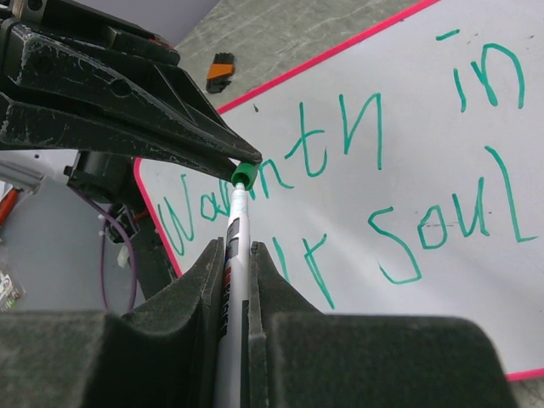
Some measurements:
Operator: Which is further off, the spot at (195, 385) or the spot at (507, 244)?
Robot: The spot at (507, 244) is farther.
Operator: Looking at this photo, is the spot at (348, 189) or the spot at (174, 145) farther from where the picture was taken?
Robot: The spot at (348, 189), by depth.
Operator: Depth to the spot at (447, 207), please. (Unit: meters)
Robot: 0.292 meters.
